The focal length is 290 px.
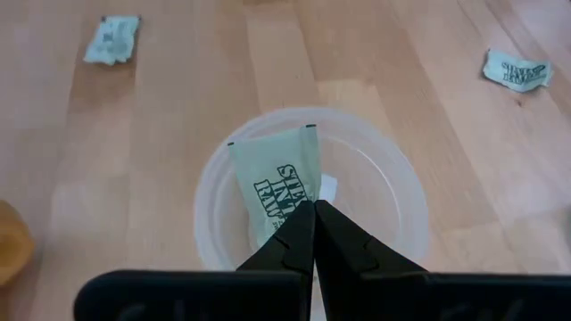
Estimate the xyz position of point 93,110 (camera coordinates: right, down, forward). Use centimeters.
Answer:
(-14.7, -4.0, 21.6)

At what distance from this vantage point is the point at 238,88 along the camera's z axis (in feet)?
0.741

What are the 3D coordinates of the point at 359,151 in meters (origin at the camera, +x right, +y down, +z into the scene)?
(0.039, -0.007, 0.157)

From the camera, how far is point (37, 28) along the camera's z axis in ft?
0.823

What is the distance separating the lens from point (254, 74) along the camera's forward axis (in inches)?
9.15

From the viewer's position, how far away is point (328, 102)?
22.1 cm

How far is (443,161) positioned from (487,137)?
1.68 inches

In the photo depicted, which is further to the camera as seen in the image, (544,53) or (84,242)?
(544,53)

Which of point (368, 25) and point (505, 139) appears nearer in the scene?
point (505, 139)

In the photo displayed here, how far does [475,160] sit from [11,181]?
31.8 centimetres

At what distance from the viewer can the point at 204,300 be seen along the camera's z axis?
3.6 cm

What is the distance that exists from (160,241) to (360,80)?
0.612ft

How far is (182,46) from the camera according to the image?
0.244 meters

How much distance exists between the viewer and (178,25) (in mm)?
255

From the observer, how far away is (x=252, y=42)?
0.247m

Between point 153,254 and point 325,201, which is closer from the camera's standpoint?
point 325,201

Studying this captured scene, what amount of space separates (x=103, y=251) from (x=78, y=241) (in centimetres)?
1.8

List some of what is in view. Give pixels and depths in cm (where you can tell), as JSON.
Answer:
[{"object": "green-and-white Stevia sachet", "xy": [269, 174]}, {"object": "wide bin", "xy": [393, 188], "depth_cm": 14.4}]
